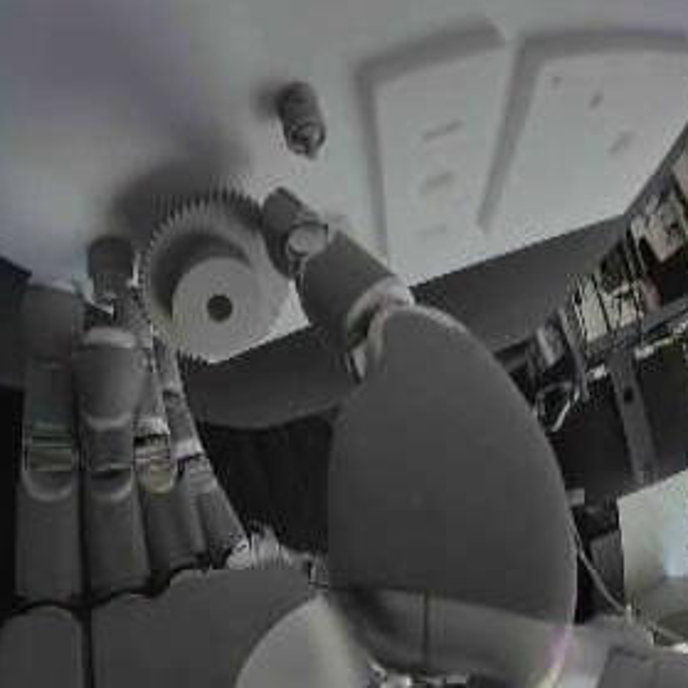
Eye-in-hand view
Q: I need to know: is the small peg at 302,117 over 7.4 centimetres from the camera? Answer in JSON.
A: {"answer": true}
Q: I'd like the distance from the camera to the surface at 494,188. Measure in cm. Answer in JSON.
A: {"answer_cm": 17.1}
Q: What's the camera depth reading for the surface at 67,92? Measure in cm. Answer in JSON.
A: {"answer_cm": 6.4}
Q: Does the surface at 33,55 appear deeper in the image than the surface at 417,215? Answer in JSON.
A: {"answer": false}
Q: Give me the depth of the surface at 450,146. Measure in cm. Answer in JSON.
A: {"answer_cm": 13.4}
Q: i need the depth for the surface at 220,385
Measure in cm. Answer in JSON.
A: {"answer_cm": 36.0}
Q: More than 5 centimetres between the camera and the surface at 223,119? Answer in JSON.
A: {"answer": true}
Q: Distance between the surface at 33,55 and the small peg at 302,117 please
Measure in cm. Answer in JSON.
A: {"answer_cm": 8.1}
